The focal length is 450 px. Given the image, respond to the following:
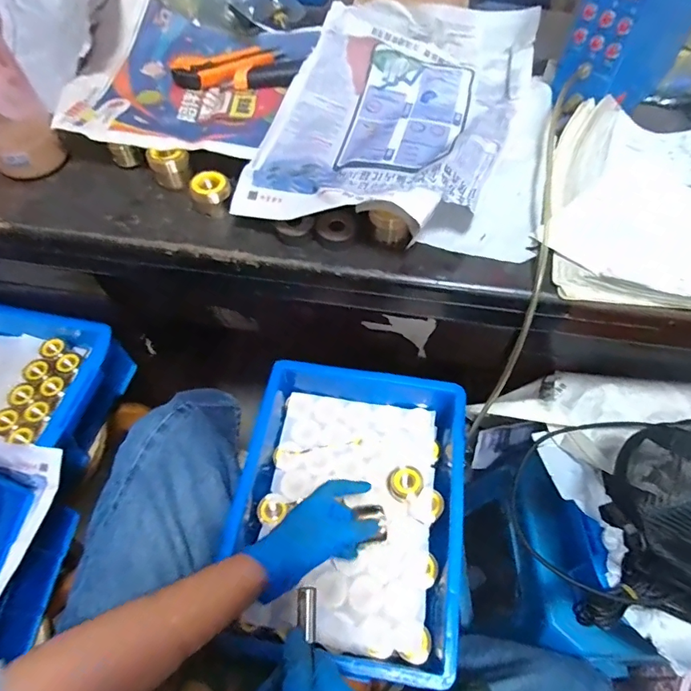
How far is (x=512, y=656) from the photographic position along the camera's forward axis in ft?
1.688

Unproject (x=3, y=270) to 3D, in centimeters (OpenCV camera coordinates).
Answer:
(-47.8, -10.0, 65.0)

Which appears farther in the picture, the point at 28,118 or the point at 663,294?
the point at 28,118

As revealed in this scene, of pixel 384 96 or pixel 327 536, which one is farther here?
pixel 384 96

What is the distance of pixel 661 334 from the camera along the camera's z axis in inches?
17.54

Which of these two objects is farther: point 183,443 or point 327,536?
point 183,443

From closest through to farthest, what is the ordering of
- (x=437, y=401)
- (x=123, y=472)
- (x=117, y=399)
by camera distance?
(x=123, y=472) < (x=437, y=401) < (x=117, y=399)

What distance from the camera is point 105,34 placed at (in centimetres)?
58.4

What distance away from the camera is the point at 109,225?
469 mm

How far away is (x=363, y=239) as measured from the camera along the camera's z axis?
454 millimetres

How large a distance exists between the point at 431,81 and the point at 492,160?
0.530 feet

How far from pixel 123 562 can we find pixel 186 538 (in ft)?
0.186

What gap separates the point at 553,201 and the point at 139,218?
17.00 inches

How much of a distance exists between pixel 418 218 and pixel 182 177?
0.270m

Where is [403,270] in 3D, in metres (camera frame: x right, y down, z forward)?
(0.059, -0.072, 0.448)

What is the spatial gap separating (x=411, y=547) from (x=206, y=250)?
409 millimetres

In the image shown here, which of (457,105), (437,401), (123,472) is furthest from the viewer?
(437,401)

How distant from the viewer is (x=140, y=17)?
0.597m

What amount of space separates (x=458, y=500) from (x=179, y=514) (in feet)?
0.993

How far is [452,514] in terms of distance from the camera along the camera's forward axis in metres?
0.498

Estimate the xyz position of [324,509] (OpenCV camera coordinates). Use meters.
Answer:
(-0.020, 0.169, 0.444)

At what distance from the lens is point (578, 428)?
1.801 ft

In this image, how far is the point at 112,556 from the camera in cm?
41.9
